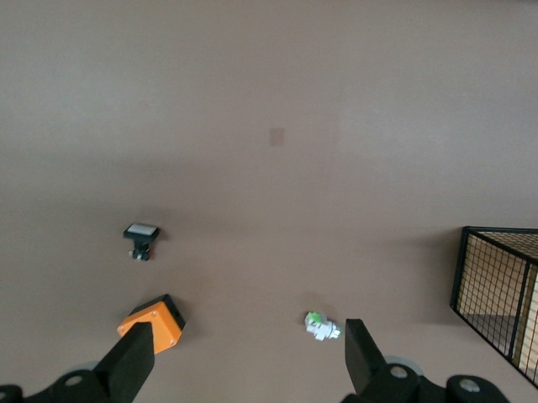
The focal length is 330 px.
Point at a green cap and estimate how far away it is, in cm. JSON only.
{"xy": [323, 327], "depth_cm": 56.5}
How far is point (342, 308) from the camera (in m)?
0.601
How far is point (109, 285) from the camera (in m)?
0.599
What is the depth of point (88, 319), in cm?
61.4
